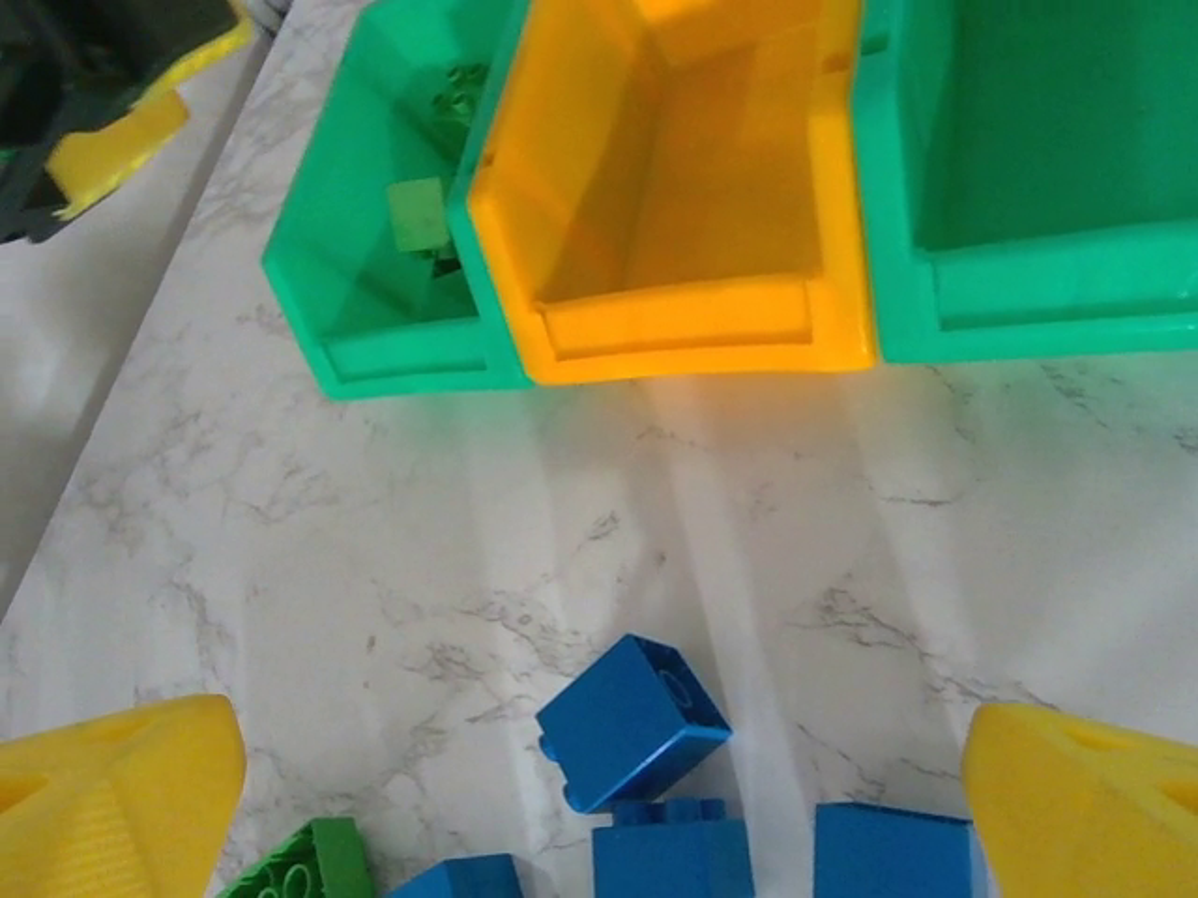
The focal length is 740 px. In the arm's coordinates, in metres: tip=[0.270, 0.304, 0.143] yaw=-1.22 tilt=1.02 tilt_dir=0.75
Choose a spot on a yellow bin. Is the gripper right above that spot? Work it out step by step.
Yellow bin: at (663, 195)
Where the gripper would land: (870, 785)
Error right in the image ≈ -0.044 m
Error up in the image ≈ 0.223 m
Image right, in the arm's axes = (cos(yaw), sin(yaw)) = (cos(-1.22), sin(-1.22)) = (0.344, -0.939)
Image up, in the arm's axes = (-sin(yaw), cos(yaw)) = (0.939, 0.344)
Move = error right × image right + error up × image up = -0.044 × (0.344, -0.939) + 0.223 × (0.939, 0.344) = (0.194, 0.118) m
Target = tip + move = (0.270, 0.304) + (0.194, 0.118) = (0.464, 0.422) m
Distance to move = √(0.194² + 0.118²) = 0.227 m
Lined up (within 0.02 m)? 0.227 ≥ 0.02, so no
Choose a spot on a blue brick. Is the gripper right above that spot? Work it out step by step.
Blue brick: at (680, 850)
Where the gripper would land: (870, 785)
Error right in the image ≈ -0.039 m
Error up in the image ≈ -0.014 m
Image right, in the arm's axes = (cos(yaw), sin(yaw)) = (cos(-1.22), sin(-1.22)) = (0.344, -0.939)
Image up, in the arm's axes = (-sin(yaw), cos(yaw)) = (0.939, 0.344)
Move = error right × image right + error up × image up = -0.039 × (0.344, -0.939) + (-0.014) × (0.939, 0.344) = (-0.027, 0.032) m
Target = tip + move = (0.270, 0.304) + (-0.027, 0.032) = (0.243, 0.336) m
Distance to move = √((-0.027)² + 0.032²) = 0.042 m
Lined up (within 0.02 m)? 0.042 ≥ 0.02, so no
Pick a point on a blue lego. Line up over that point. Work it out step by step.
Blue lego: at (633, 724)
Where the gripper would land: (870, 785)
Error right in the image ≈ -0.052 m
Error up in the image ≈ 0.015 m
Image right, in the arm's axes = (cos(yaw), sin(yaw)) = (cos(-1.22), sin(-1.22)) = (0.344, -0.939)
Image up, in the arm's axes = (-sin(yaw), cos(yaw)) = (0.939, 0.344)
Move = error right × image right + error up × image up = -0.052 × (0.344, -0.939) + 0.015 × (0.939, 0.344) = (-0.004, 0.054) m
Target = tip + move = (0.270, 0.304) + (-0.004, 0.054) = (0.266, 0.358) m
Distance to move = √((-0.004)² + 0.054²) = 0.054 m
Already lined up (within 0.02 m)? 0.054 ≥ 0.02, so no
